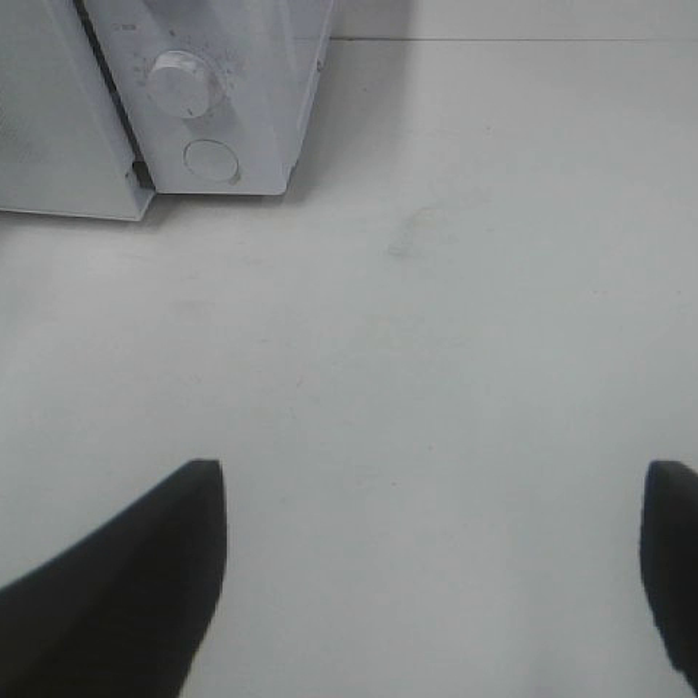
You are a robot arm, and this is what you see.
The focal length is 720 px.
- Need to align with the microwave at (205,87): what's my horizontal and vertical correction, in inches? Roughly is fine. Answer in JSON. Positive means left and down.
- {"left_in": 5, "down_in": -2}
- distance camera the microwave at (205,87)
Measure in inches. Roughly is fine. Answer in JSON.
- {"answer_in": 17}
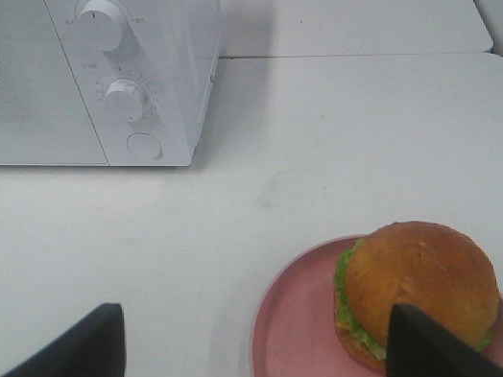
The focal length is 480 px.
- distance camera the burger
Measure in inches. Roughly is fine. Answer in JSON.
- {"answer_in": 13}
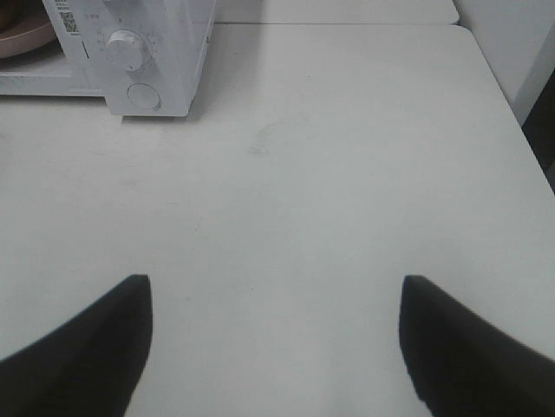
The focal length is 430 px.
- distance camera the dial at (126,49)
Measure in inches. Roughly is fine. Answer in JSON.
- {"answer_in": 17}
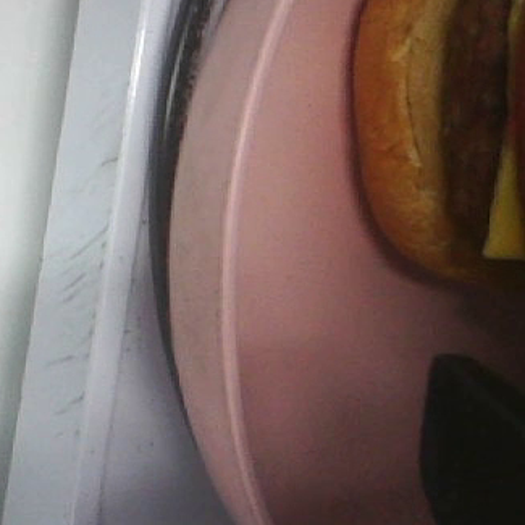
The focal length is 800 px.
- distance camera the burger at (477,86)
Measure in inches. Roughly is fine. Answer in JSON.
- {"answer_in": 7}
